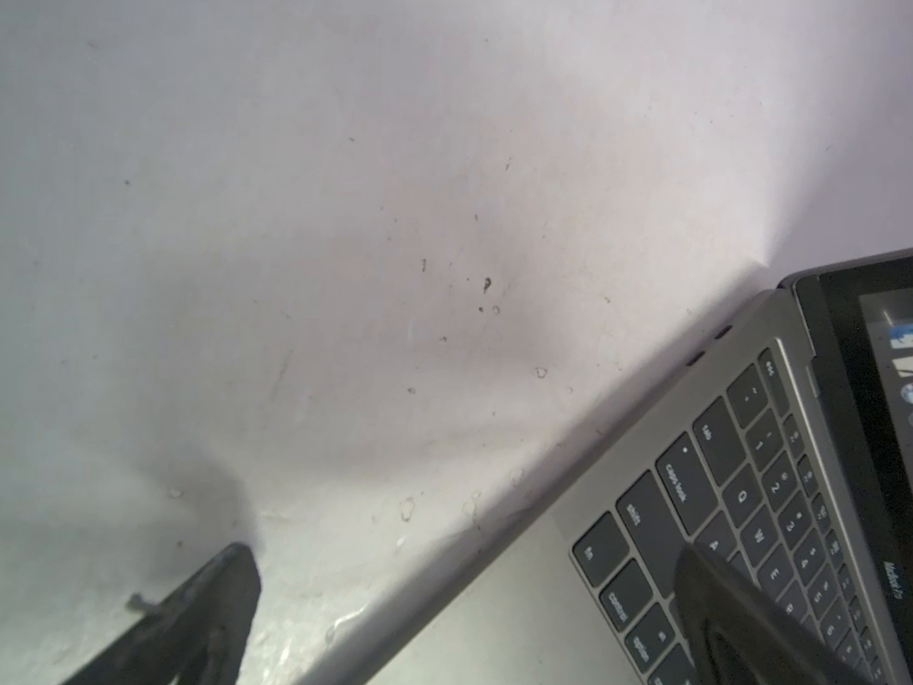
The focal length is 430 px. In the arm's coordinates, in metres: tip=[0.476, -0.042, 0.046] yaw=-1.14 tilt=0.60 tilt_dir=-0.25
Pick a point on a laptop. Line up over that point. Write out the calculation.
Laptop: at (864, 447)
Going straight down, the gripper lands at: (437, 519)
Offset right in the image ≈ 0.171 m
Offset up in the image ≈ 0.004 m
Image right, in the arm's axes = (cos(yaw), sin(yaw)) = (cos(-1.14), sin(-1.14)) = (0.418, -0.909)
Image up, in the arm's axes = (-sin(yaw), cos(yaw)) = (0.909, 0.418)
Move = offset right × image right + offset up × image up = 0.171 × (0.418, -0.909) + 0.004 × (0.909, 0.418) = (0.075, -0.154) m
Goal = tip + move = (0.476, -0.042) + (0.075, -0.154) = (0.551, -0.196) m
Length of the move = √(0.075² + (-0.154)²) = 0.171 m
Already lined up (within 0.02 m)? 0.171 ≥ 0.02, so no
